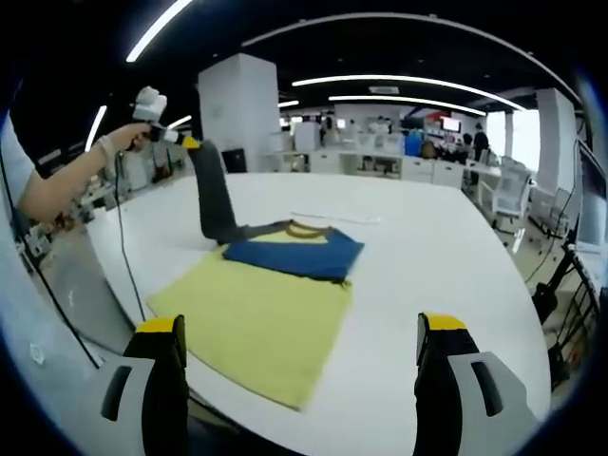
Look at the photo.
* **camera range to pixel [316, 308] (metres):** 0.319
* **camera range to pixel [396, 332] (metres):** 0.251
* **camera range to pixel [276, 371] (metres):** 0.218
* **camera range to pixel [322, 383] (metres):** 0.198
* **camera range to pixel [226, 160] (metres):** 2.551
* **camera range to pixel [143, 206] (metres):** 1.055
